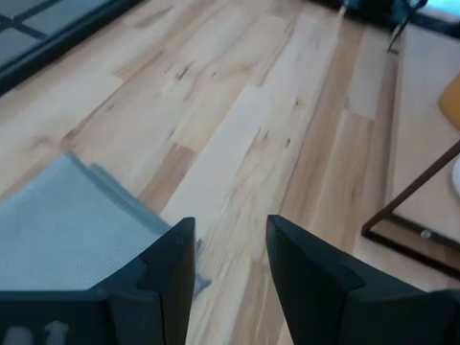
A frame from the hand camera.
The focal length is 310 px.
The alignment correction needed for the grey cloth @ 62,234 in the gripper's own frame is 12cm left and 7cm down.
